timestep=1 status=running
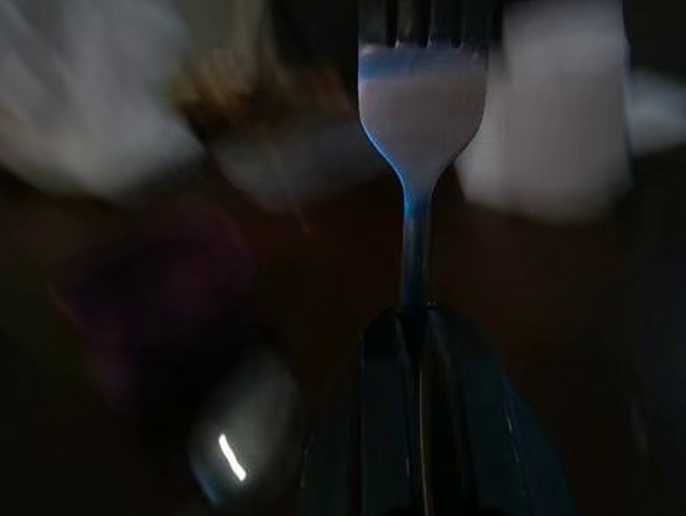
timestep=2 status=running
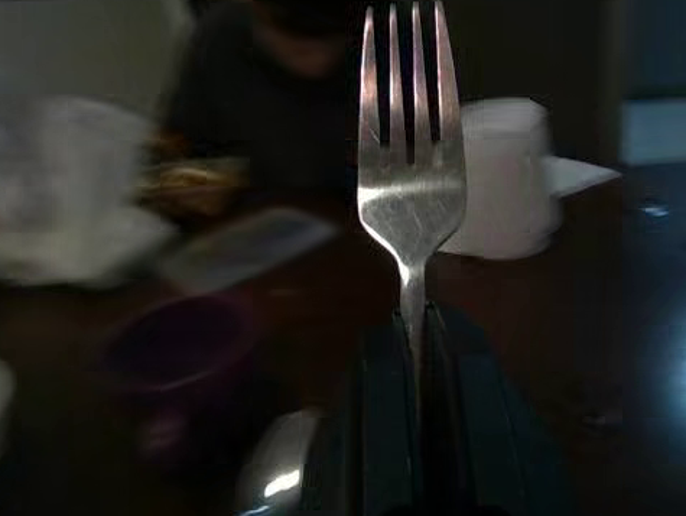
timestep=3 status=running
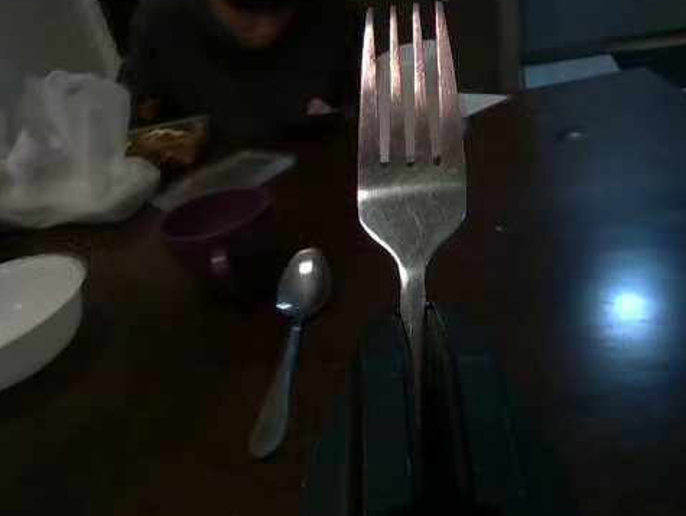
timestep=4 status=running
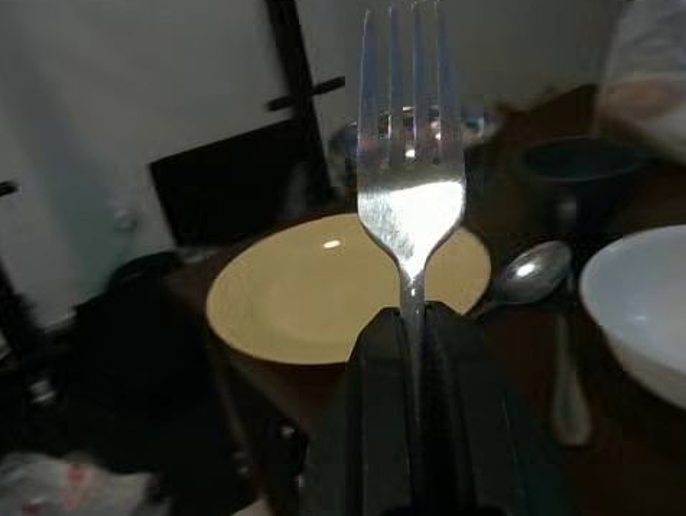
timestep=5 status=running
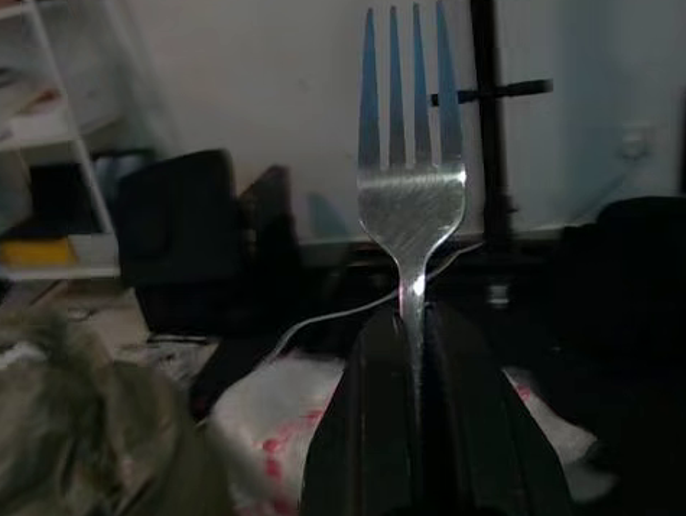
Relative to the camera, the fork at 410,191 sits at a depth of 12.0 cm.
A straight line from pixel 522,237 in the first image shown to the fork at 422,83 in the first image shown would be 29.6 cm long.
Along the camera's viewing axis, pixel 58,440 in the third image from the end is 36.4 cm out.
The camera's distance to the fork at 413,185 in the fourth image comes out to 12.4 cm.
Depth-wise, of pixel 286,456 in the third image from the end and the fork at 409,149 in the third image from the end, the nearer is the fork at 409,149 in the third image from the end.
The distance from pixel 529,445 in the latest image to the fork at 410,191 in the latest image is 6.0 cm.
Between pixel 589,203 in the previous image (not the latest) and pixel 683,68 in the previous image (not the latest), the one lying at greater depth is pixel 683,68 in the previous image (not the latest).
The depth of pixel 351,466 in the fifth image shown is 7.1 cm.
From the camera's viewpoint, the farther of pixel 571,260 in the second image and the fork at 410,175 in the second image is pixel 571,260 in the second image.
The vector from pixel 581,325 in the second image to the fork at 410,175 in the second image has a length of 31.0 cm.
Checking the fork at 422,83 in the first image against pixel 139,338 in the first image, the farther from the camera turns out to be pixel 139,338 in the first image.
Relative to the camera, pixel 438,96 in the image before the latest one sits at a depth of 13.4 cm.
